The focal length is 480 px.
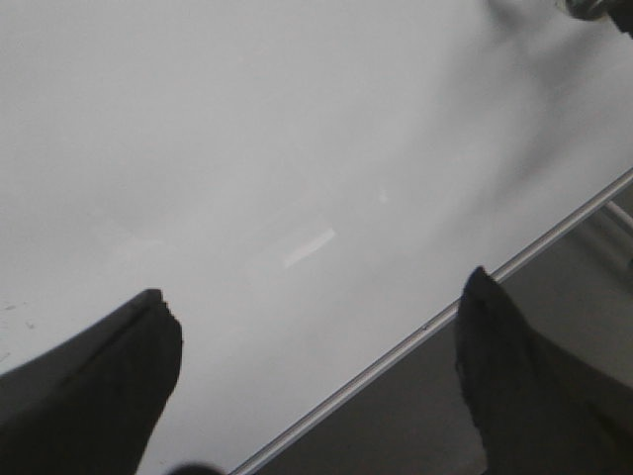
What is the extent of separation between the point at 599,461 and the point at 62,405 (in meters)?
0.076

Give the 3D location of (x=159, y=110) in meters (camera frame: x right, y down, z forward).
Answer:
(-0.093, -0.062, 0.288)

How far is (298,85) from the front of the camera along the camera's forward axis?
31.8 centimetres

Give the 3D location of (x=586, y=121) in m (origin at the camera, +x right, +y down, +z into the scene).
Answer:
(0.245, -0.086, 0.445)

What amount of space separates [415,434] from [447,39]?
37.20 inches

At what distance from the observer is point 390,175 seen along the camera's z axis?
377 mm

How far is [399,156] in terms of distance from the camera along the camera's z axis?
1.226 feet

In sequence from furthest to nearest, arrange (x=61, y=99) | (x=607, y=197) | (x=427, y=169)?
(x=607, y=197) → (x=427, y=169) → (x=61, y=99)

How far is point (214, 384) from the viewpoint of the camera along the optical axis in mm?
380

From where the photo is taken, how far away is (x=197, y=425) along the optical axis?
0.388 metres

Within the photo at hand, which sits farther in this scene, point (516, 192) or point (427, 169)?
point (516, 192)

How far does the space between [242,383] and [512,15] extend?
0.354 m

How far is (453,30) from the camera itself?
35.2cm

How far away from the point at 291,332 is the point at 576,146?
12.26 inches

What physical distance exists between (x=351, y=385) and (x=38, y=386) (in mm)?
407

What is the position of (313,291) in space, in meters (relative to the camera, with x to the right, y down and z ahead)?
(-0.003, 0.061, 0.388)

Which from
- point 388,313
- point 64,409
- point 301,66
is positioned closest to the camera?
point 64,409

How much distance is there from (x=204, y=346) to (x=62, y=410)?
30.3 cm

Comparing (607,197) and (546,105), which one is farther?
(607,197)

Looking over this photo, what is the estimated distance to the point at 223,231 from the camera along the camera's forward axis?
334 mm

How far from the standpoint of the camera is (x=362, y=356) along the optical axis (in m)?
0.442

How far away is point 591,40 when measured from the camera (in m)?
0.410

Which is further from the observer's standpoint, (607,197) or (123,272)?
(607,197)
